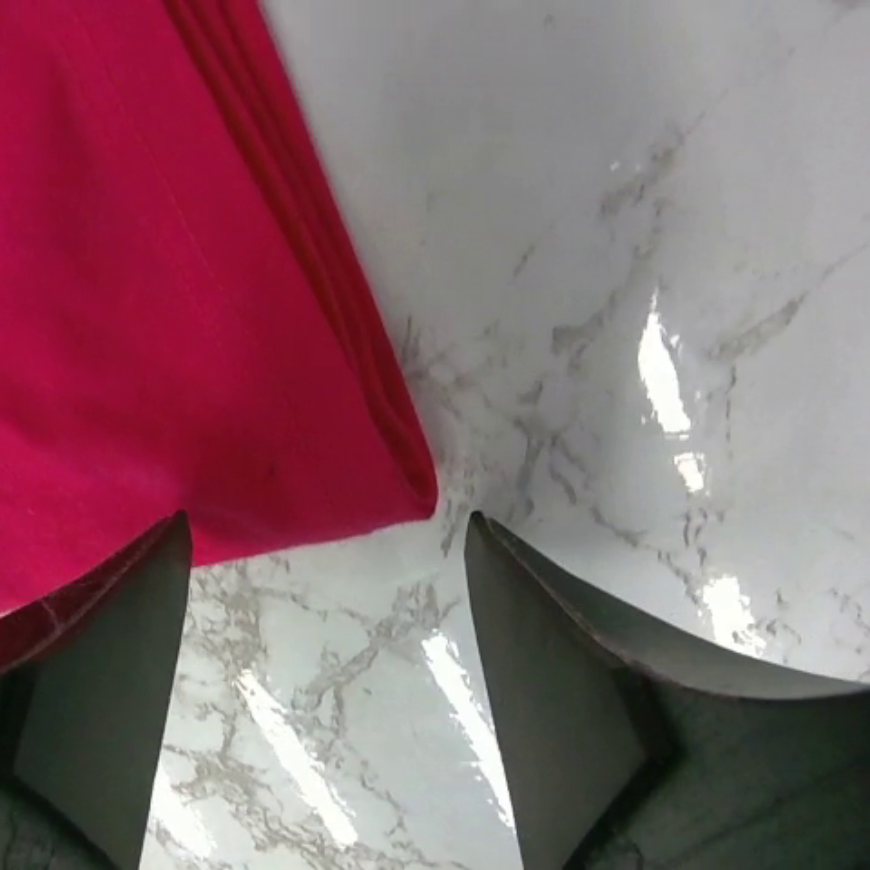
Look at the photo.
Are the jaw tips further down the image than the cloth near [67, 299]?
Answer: Yes.
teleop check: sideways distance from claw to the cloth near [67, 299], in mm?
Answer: Left: 50 mm.
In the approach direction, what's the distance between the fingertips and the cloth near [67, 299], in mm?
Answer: ~28 mm.
